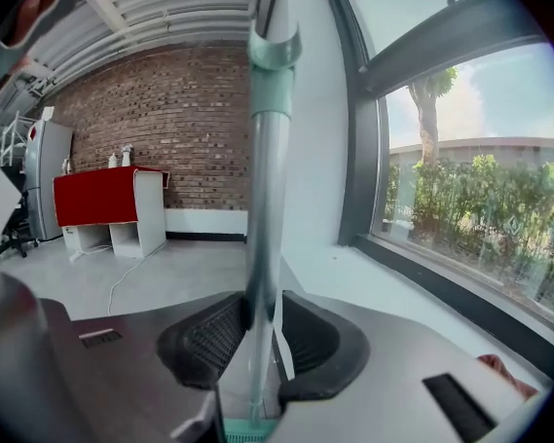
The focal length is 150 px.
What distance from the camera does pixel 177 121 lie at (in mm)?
1188

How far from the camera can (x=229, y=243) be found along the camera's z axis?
1512 mm

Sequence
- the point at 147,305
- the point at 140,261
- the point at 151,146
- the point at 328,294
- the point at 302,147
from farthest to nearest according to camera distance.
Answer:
the point at 151,146
the point at 140,261
the point at 147,305
the point at 302,147
the point at 328,294

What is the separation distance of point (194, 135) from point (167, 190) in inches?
25.93

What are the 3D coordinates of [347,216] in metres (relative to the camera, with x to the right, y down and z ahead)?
(0.264, -0.018, 0.530)

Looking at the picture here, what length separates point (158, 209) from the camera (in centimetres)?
118.8

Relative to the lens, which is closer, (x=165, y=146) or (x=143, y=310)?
(x=143, y=310)

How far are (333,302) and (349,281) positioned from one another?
0.289 ft

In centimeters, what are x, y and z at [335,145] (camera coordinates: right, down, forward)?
(21.6, -27.5, 48.5)

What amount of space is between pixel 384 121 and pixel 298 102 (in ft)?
1.146

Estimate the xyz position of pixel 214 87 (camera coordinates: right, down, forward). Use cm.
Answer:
(-65.5, -148.7, 118.2)

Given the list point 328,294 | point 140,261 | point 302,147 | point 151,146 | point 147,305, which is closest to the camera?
point 328,294

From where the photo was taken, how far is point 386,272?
364 mm

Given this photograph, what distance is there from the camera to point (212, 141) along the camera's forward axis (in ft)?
4.399

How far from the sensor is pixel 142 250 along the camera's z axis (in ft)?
3.007

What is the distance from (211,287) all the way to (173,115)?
1760mm

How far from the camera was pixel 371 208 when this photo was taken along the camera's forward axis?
540 millimetres

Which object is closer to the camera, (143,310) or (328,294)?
(328,294)

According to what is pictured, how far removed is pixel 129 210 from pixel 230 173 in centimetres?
100.6

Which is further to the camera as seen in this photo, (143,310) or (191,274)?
(191,274)

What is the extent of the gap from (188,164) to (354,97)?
1.543m

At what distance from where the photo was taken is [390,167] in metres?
0.461

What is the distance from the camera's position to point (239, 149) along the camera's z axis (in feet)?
4.674
